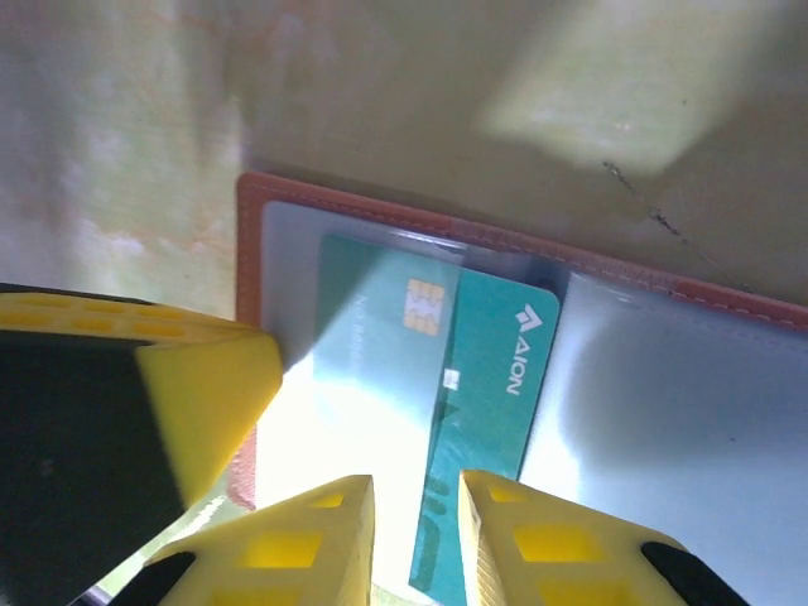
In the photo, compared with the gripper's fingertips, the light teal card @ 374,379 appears higher.
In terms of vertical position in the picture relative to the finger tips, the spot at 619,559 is further down.
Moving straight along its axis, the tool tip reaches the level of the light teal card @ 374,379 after 2.8 centimeters.
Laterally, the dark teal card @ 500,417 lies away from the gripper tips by 1.8 centimeters to the right.
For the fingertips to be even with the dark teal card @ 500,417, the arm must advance 1.4 centimeters.
